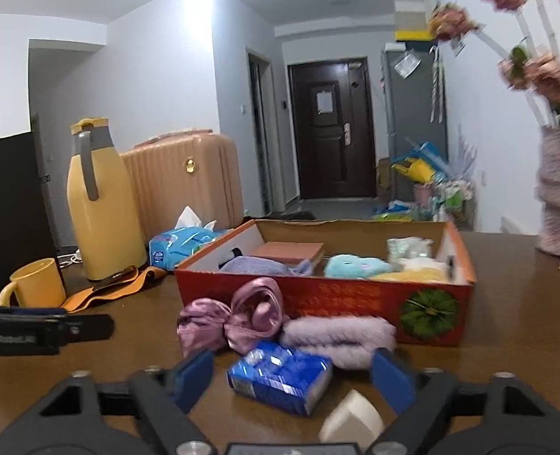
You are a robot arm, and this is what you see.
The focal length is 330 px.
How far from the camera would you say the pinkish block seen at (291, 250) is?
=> 1.7 feet.
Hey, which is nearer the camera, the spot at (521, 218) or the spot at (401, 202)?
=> The spot at (521, 218).
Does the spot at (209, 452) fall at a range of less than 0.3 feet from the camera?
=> Yes.
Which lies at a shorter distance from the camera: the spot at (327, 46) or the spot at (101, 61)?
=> The spot at (101, 61).
